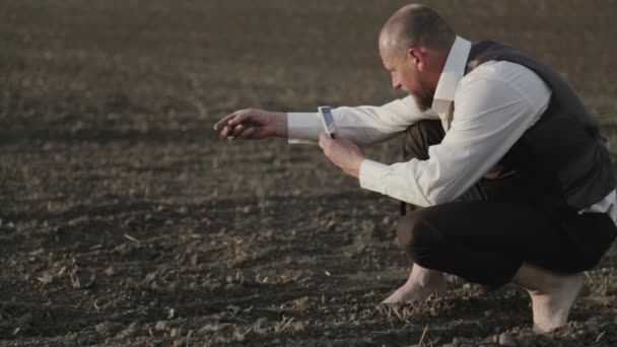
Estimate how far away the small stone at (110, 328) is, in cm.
427.7
